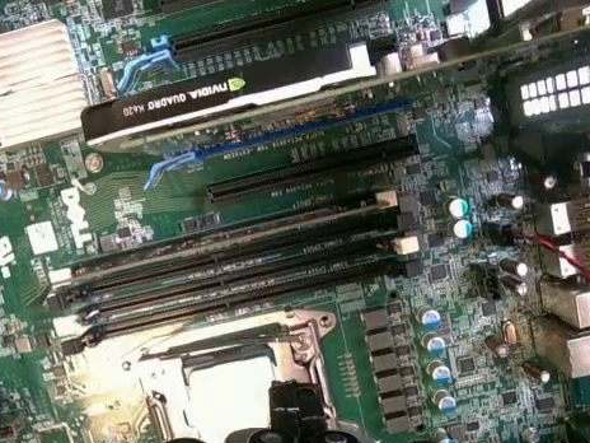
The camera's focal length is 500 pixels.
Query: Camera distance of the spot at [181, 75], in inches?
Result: Estimated at 8.3 in.
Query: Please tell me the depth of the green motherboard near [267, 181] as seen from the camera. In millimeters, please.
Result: 207 mm, roughly.
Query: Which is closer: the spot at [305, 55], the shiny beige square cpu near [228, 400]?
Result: the spot at [305, 55]
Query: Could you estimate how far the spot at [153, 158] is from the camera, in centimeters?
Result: Estimated at 21.4 cm.
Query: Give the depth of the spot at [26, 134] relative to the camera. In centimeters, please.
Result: Its depth is about 20.0 cm.
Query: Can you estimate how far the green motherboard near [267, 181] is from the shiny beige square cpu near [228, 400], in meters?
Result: I'd say 0.099 m.
